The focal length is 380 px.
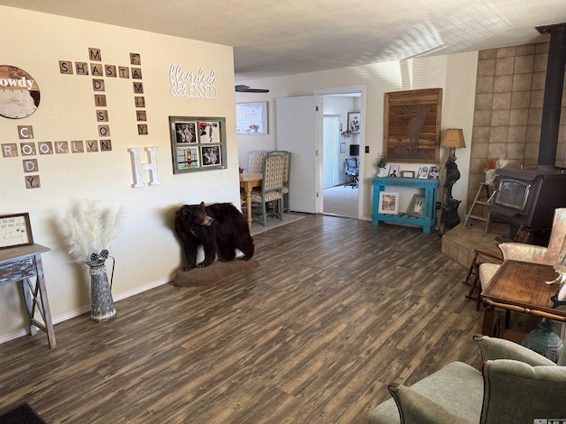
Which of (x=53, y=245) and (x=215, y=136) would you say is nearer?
(x=53, y=245)

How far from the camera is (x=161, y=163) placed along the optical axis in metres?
3.70

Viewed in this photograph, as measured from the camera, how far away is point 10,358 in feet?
8.60

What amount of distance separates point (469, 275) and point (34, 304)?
12.0 ft

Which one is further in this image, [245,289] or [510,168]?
[510,168]

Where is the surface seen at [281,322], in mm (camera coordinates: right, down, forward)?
(-15, 872, 3027)

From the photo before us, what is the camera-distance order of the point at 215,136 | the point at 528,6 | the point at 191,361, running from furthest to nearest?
the point at 215,136 → the point at 528,6 → the point at 191,361

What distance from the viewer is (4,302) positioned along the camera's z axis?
281 centimetres

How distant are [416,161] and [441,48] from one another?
1.55 metres

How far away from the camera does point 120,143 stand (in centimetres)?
337

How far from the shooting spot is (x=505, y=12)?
316 cm

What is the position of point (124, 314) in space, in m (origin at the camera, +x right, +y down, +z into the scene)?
(-1.34, 0.86, 3.24)

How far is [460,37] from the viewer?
403cm

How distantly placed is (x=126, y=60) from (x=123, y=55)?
0.05 m

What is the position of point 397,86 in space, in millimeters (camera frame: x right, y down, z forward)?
(1649, -1812, 5542)

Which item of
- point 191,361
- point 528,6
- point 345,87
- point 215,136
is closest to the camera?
point 191,361

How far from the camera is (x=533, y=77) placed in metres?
4.47

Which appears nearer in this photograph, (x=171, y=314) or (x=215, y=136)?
(x=171, y=314)

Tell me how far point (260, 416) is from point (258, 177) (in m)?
4.20

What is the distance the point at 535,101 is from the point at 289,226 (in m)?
3.55

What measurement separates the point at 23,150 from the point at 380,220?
15.4 ft

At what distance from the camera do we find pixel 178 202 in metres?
3.92

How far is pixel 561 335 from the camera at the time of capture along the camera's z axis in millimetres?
2444
